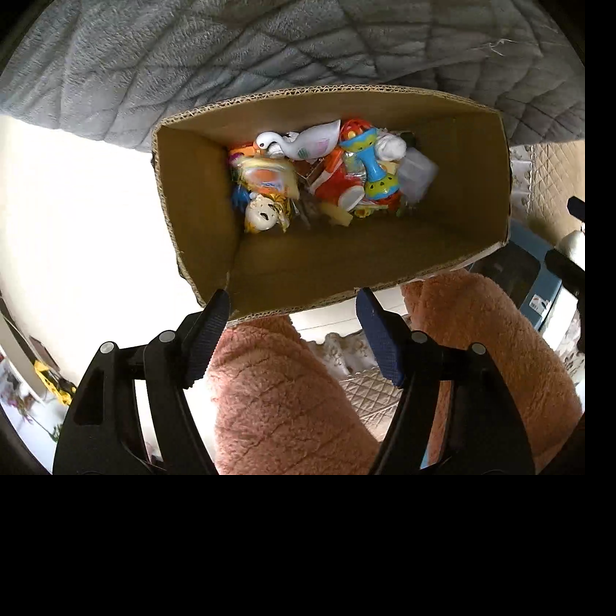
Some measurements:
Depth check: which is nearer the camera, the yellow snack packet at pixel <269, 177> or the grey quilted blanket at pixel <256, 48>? grey quilted blanket
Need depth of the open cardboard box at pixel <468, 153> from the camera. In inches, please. 9.8
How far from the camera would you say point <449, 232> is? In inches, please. 11.7
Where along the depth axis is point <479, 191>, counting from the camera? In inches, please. 9.7
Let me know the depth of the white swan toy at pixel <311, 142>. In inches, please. 12.6
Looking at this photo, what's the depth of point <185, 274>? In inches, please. 6.9
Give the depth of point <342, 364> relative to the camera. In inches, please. 24.0
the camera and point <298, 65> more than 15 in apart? No
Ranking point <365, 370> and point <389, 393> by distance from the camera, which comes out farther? point <365, 370>
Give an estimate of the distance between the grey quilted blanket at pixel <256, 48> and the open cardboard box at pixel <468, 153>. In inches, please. 12.7
